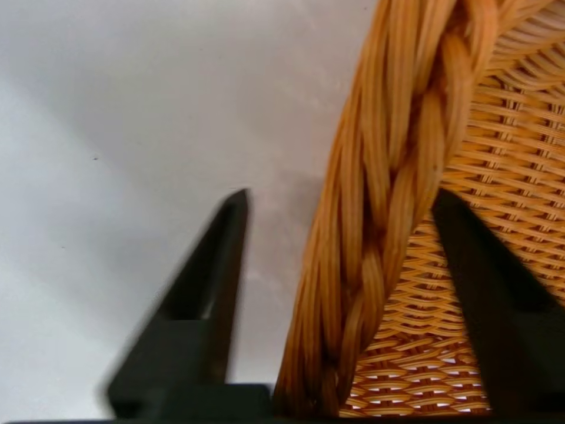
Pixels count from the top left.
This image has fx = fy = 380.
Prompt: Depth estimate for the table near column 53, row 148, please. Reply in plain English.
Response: In camera coordinates, the table near column 53, row 148 has a depth of 112 mm.

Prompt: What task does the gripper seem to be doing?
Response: Grasping a rim

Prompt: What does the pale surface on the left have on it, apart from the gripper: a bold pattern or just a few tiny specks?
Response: It is plain with just a few tiny dark specks.

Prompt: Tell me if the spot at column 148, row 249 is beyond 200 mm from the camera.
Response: No

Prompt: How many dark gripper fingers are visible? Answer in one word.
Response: Two

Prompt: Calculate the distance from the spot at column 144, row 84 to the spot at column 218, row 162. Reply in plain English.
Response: The spot at column 144, row 84 and the spot at column 218, row 162 sit about 30 mm from each other.

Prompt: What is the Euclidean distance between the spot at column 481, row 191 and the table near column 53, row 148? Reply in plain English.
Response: The spot at column 481, row 191 and the table near column 53, row 148 sit about 157 mm from each other.

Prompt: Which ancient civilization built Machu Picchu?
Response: The Inca

